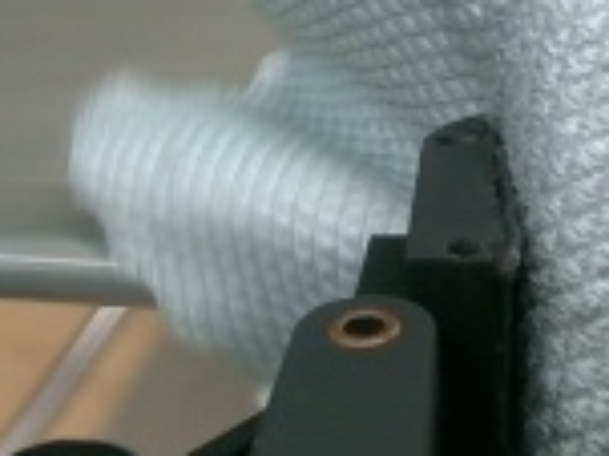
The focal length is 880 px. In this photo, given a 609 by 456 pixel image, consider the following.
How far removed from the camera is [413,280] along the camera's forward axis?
7.4cm

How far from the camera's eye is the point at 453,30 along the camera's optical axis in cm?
9.8

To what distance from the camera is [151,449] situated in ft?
1.22

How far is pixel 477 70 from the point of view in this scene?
0.10 m

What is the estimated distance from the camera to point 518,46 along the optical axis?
0.09 meters

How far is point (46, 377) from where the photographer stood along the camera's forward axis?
16.32 inches

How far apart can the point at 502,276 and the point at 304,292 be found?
0.130 feet

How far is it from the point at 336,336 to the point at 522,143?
3.0 cm

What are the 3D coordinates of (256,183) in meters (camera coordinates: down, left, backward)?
(-0.006, 0.005, -0.114)

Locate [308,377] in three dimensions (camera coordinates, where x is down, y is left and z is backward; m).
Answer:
(0.011, -0.001, -0.065)

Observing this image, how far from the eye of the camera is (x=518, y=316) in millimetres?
78

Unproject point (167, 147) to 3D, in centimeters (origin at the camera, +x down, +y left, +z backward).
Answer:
(-1.1, 1.8, -12.6)

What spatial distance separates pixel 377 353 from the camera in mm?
67

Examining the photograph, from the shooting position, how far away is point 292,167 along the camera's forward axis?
114mm

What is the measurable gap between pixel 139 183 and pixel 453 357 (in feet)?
0.21

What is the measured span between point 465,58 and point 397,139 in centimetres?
1.7
